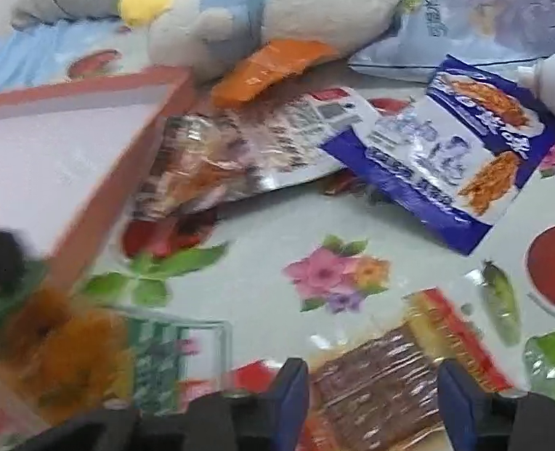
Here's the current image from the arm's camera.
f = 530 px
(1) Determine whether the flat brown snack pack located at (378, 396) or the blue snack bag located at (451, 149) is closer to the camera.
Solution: the flat brown snack pack
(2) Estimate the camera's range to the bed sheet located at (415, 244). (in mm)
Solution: 299 millimetres
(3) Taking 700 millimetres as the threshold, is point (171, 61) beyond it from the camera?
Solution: no
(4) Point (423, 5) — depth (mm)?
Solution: 419 millimetres
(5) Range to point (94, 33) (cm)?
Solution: 70.2 centimetres
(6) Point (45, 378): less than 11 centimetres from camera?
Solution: no
